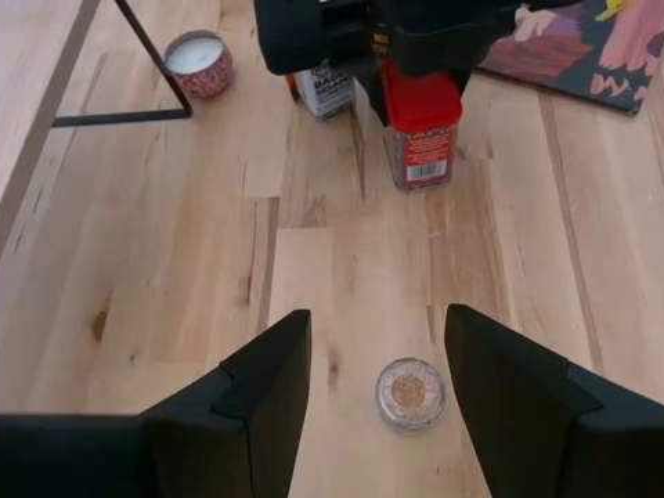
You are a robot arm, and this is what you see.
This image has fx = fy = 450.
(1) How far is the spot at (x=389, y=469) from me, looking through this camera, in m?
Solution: 0.279 metres.
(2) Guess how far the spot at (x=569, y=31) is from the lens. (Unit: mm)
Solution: 404 millimetres.
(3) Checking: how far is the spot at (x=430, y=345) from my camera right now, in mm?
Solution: 309 millimetres.
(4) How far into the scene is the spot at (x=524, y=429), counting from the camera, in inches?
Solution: 2.7 inches.
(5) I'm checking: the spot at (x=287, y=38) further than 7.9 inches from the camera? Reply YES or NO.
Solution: YES.
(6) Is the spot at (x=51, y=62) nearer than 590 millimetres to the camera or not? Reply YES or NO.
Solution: YES.
